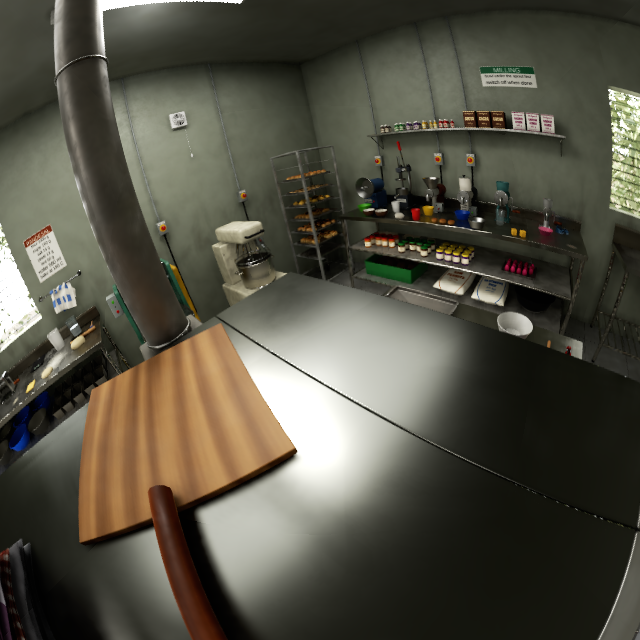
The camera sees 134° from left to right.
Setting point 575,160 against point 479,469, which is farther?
point 575,160

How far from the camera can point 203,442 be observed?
30.3cm

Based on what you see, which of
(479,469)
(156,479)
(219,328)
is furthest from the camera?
(219,328)

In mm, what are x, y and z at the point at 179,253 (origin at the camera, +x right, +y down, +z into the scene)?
(-1353, -640, 2341)

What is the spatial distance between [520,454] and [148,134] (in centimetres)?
292.8

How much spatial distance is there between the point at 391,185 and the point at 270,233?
1493mm

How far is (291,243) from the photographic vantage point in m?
3.12

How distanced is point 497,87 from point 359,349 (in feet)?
8.71

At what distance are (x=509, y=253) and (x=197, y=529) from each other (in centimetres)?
286.6

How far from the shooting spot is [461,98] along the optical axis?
5.405 feet

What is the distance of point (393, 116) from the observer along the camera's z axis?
86.96 inches

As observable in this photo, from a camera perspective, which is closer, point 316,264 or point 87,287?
point 87,287

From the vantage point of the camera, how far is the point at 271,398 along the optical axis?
36.7cm

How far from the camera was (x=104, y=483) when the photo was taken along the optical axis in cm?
24.8

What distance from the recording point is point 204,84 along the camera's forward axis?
1.83 m

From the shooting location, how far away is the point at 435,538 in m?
0.18

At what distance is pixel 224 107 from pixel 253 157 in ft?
2.20

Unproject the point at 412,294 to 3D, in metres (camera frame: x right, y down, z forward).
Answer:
(0.412, -0.114, 1.168)

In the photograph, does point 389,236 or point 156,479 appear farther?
point 389,236

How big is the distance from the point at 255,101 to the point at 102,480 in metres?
3.35

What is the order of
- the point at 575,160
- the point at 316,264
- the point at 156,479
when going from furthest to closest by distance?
the point at 316,264, the point at 575,160, the point at 156,479

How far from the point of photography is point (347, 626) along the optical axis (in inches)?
4.79

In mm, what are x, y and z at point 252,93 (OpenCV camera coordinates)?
(-741, -2488, 2212)
